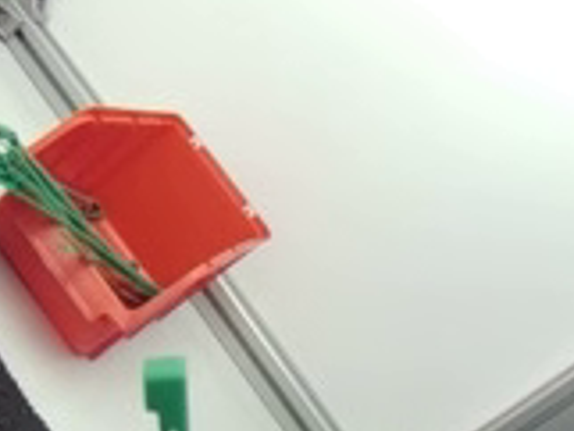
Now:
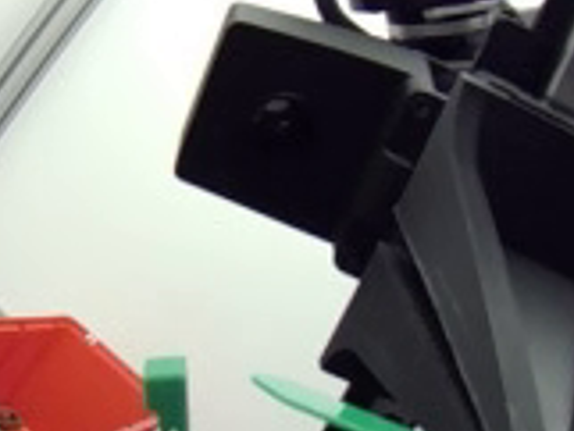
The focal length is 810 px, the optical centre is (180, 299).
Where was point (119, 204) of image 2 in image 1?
[238, 15]
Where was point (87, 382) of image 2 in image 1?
[187, 189]
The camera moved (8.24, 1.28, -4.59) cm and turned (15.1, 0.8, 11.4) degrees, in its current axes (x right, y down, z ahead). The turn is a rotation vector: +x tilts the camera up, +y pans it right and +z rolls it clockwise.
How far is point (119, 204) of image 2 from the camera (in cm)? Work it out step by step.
Match in image 1: (238, 15)
Lens distortion: too large to triangulate
Depth by eye ≈ 90.2 cm
